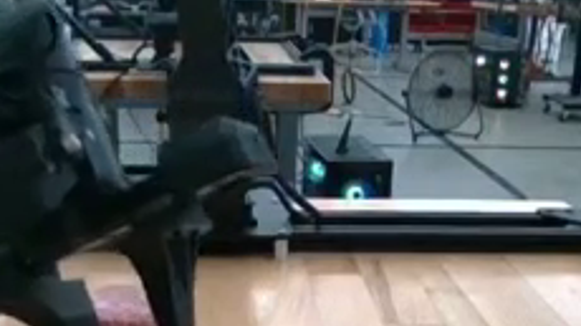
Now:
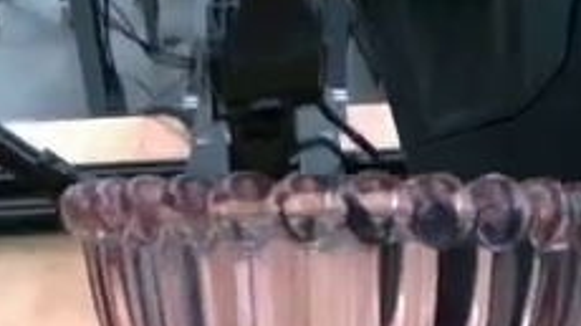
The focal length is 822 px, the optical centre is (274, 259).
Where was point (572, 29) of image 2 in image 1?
moved
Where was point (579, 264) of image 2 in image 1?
moved
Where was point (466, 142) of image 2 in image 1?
moved
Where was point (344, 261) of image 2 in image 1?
moved
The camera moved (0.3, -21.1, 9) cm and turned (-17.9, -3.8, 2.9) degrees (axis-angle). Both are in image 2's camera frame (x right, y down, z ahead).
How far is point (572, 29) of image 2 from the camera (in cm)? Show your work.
Same point in image 1: it moved, so can't triangulate
Depth ≈ 10.8 cm
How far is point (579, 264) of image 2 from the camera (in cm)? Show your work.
Same point in image 1: it moved, so can't triangulate
Depth ≈ 7.9 cm
